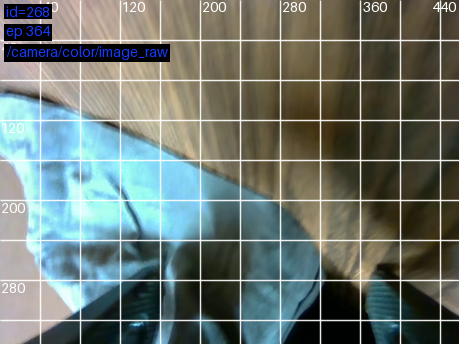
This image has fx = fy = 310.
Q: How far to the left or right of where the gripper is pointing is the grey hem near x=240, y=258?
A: 0.4 inches left
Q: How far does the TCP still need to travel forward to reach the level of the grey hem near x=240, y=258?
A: 0.6 inches
